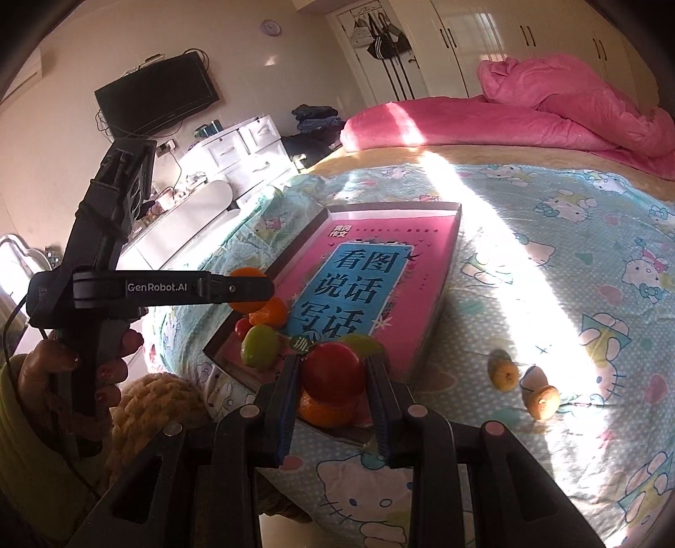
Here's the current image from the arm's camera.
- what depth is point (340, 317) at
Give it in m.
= 0.273
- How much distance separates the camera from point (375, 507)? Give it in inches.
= 5.5
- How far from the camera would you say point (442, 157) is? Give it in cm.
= 51.7
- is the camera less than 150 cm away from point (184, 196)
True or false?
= True.
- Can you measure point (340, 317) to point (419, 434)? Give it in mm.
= 205
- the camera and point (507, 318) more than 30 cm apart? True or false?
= False.
